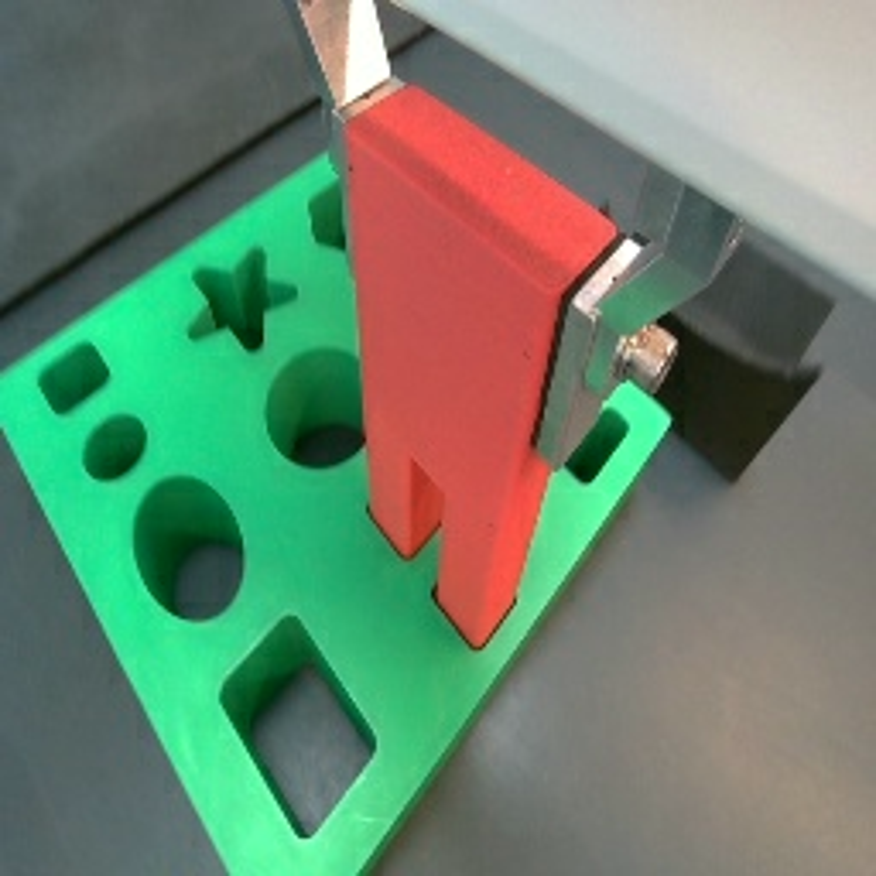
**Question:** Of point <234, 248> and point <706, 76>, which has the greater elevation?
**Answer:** point <706, 76>

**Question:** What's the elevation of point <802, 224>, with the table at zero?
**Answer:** 212 millimetres

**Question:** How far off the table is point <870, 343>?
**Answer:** 0 millimetres

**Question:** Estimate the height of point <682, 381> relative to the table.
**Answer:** 31 millimetres

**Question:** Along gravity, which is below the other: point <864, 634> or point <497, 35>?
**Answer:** point <864, 634>

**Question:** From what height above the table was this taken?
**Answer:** 252 millimetres

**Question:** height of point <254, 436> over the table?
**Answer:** 48 millimetres

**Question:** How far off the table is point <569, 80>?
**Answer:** 211 millimetres

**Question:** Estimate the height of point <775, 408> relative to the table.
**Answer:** 52 millimetres

